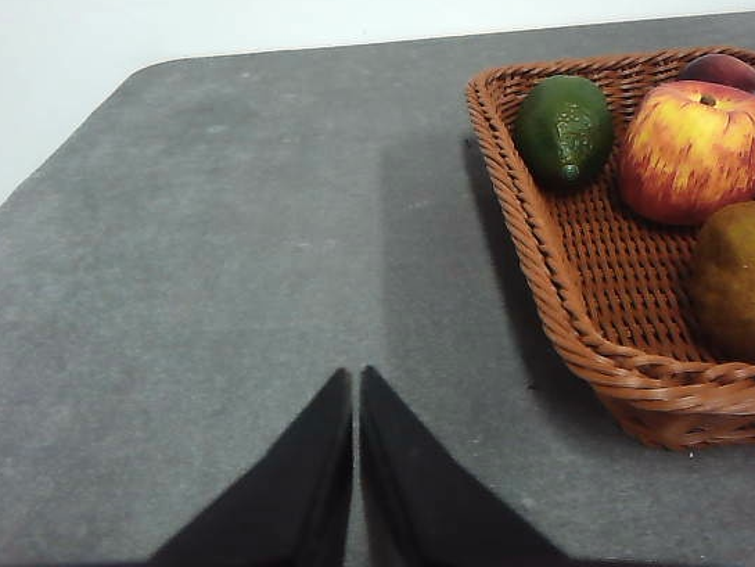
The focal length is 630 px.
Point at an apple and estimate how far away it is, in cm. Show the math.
Position in the image: (698, 140)
Endpoints: (676, 224), (716, 84)
Span in the image = √((716 - 676)² + (224 - 84)²) = 146 px
Real span ≈ 7.5 cm
Distance = focal length · real span / span in the image = 630 · 7.5 / 146 = 32.4 cm
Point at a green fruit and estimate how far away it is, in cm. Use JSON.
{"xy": [563, 133], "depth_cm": 35.0}
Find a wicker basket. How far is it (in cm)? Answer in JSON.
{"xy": [606, 272], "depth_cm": 31.1}
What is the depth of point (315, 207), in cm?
41.2
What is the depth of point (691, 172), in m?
0.302
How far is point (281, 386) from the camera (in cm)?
28.2
